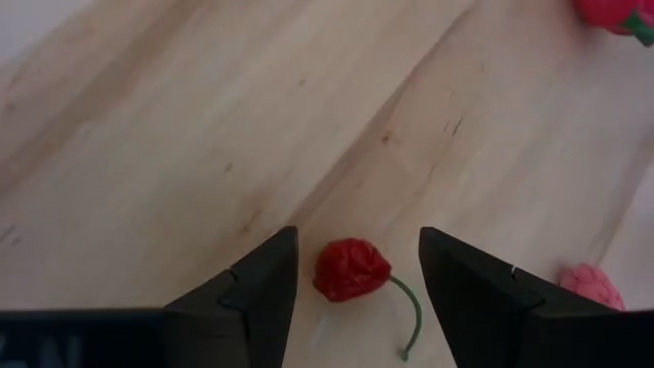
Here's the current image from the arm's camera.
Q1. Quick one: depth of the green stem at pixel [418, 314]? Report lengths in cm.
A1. approx. 13.5cm

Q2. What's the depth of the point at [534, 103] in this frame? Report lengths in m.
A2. approx. 0.167m

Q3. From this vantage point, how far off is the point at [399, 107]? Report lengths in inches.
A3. approx. 5.5in

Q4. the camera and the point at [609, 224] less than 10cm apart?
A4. no

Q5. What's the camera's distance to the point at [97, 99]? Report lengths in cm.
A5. approx. 10.2cm

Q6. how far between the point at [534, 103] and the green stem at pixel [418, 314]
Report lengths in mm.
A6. approx. 121mm

